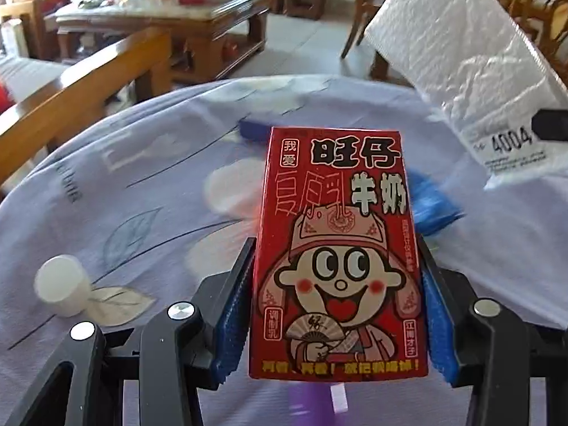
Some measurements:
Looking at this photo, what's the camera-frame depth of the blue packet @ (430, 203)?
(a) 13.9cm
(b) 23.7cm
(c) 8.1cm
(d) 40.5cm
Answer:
(b)
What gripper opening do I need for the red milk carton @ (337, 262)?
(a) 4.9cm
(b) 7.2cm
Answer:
(a)
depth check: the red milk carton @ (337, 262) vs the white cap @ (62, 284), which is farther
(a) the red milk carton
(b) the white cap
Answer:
(b)
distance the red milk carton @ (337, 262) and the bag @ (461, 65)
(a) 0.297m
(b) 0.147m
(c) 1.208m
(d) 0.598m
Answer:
(b)
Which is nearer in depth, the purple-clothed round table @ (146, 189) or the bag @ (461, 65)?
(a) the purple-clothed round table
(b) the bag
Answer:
(b)
